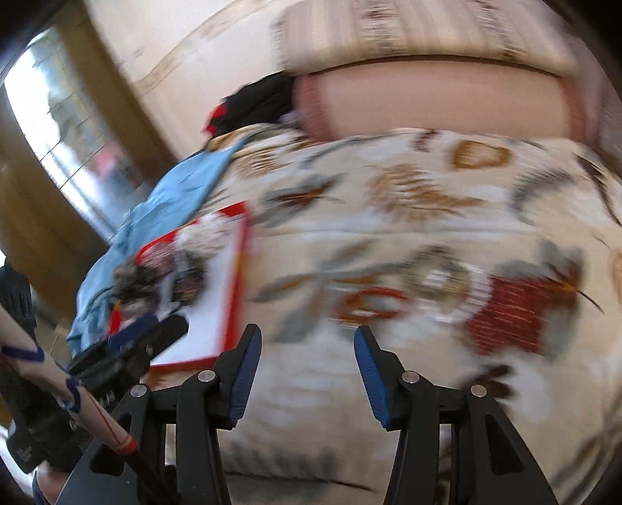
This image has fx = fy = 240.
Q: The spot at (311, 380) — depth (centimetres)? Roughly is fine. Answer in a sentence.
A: Measured from the camera, the spot at (311, 380) is 19 centimetres away.
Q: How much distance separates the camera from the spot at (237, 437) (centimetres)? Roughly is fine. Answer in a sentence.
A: By my estimate, the spot at (237, 437) is 17 centimetres from the camera.
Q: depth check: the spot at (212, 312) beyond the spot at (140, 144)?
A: No
